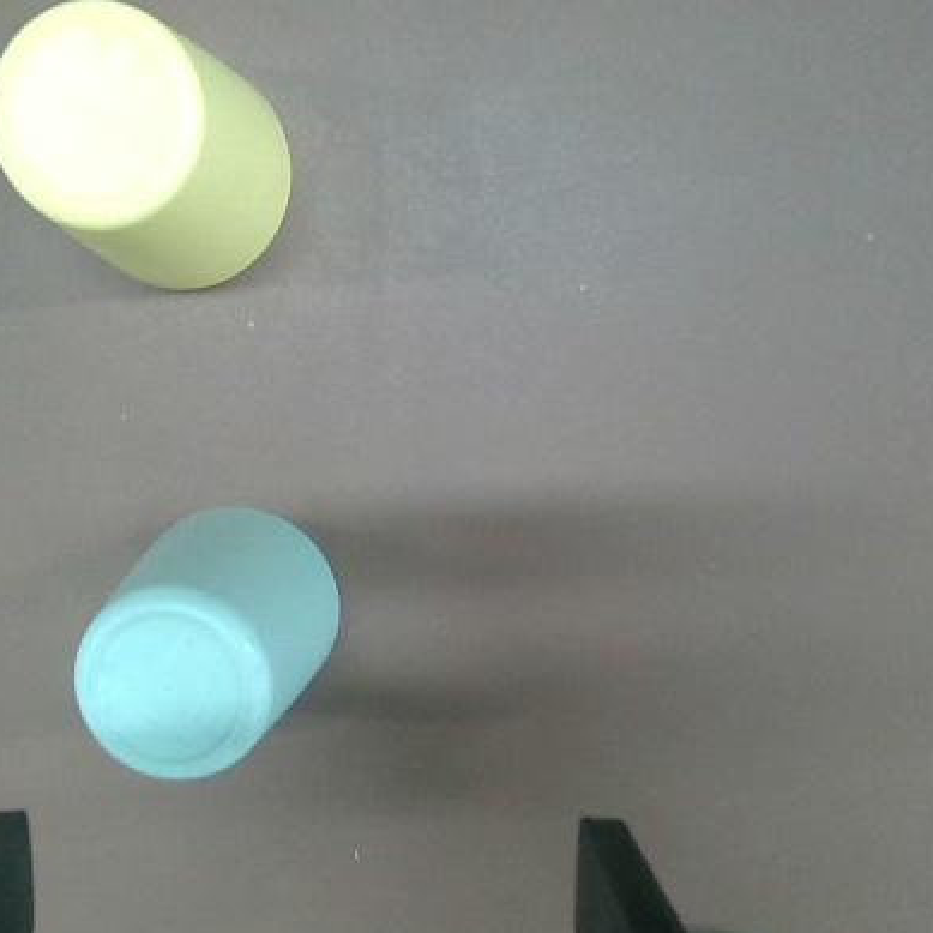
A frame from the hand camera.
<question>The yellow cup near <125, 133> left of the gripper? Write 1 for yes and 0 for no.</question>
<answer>1</answer>
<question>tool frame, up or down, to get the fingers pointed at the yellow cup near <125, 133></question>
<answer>up</answer>
